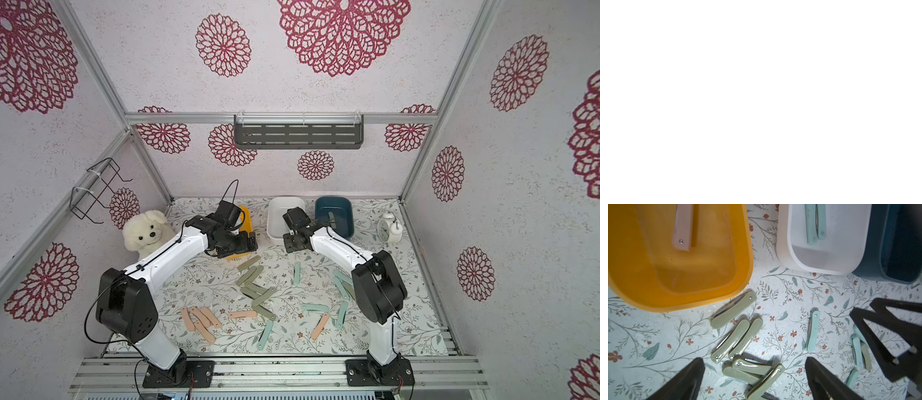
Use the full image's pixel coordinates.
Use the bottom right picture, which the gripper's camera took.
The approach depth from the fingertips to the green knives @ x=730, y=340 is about 9.8 cm.
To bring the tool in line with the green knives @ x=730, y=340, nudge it left.
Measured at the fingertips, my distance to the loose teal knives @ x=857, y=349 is 35.0 cm.
